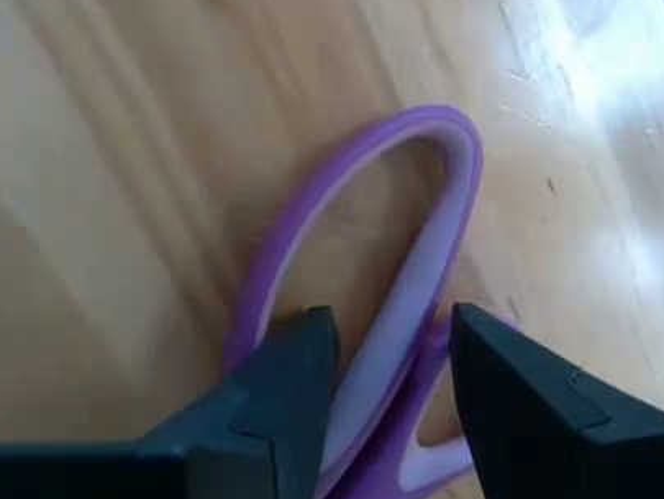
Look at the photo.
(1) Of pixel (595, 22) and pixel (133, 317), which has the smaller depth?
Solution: Pixel (133, 317)
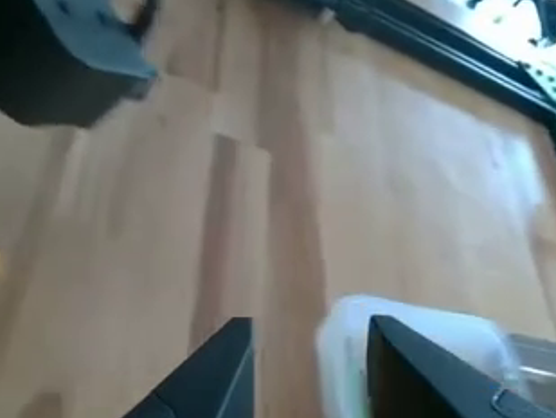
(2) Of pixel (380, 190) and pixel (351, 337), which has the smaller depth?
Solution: Pixel (351, 337)
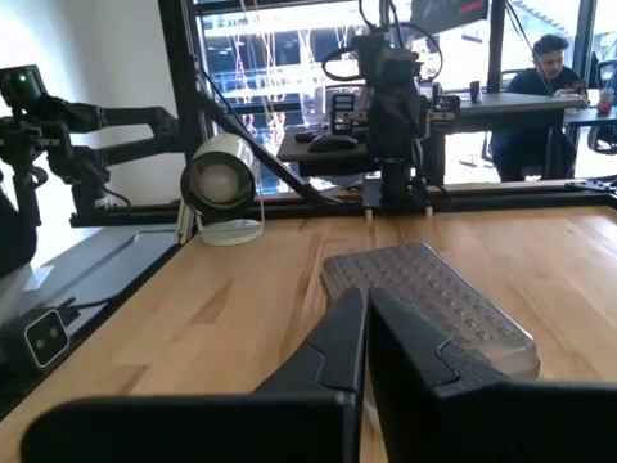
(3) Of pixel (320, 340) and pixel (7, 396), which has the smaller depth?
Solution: Pixel (320, 340)
